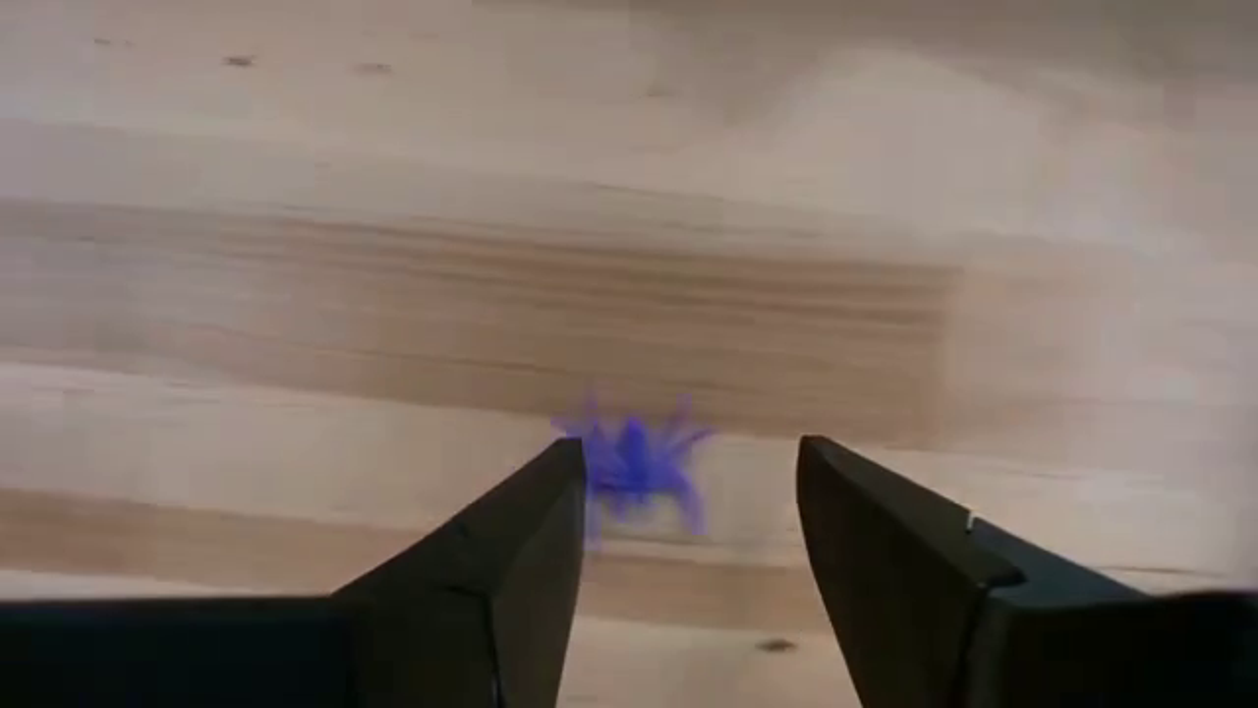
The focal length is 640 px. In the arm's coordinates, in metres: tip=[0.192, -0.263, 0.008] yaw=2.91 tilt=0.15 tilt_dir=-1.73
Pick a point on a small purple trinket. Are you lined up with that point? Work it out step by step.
Small purple trinket: pixel (633, 457)
Where the gripper would land: (696, 430)
Offset right in the image ≈ -0.012 m
Offset up in the image ≈ -0.005 m
Image right, in the arm's axes = (cos(yaw), sin(yaw)) = (cos(2.91), sin(2.91)) = (-0.973, 0.230)
Image up, in the arm's axes = (-sin(yaw), cos(yaw)) = (-0.230, -0.973)
Move = offset right * image right + offset up * image up = -0.012 * (-0.973, 0.230) + (-0.005) * (-0.230, -0.973) = (0.013, 0.002) m
Target = tip + move = (0.192, -0.263) + (0.013, 0.002) = (0.205, -0.261) m
Distance to move = sqrt(0.013^2 + 0.002^2) = 0.013 m
Lined up (within 0.02 m)? 0.013 < 0.02, so yes
